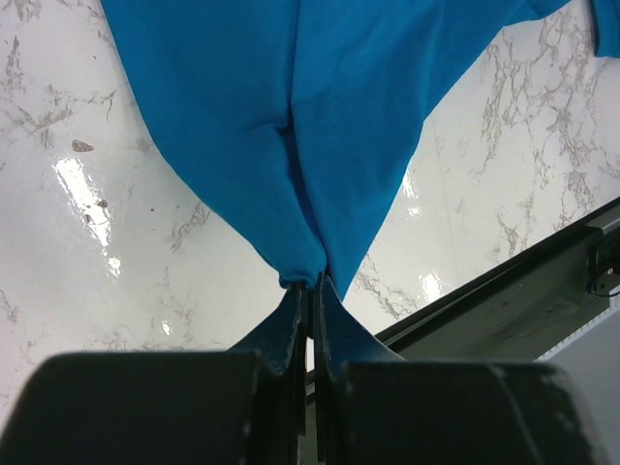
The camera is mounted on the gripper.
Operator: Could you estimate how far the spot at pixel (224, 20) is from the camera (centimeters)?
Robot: Looks like 22.0 cm.
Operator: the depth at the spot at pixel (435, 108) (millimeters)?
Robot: Maybe 299 mm.
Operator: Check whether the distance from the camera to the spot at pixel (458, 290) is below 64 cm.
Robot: yes
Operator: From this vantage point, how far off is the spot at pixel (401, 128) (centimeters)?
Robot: Approximately 27.1 cm.
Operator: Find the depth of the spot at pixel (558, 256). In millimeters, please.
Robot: I'd say 405 mm.
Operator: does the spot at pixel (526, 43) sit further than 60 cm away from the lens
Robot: no
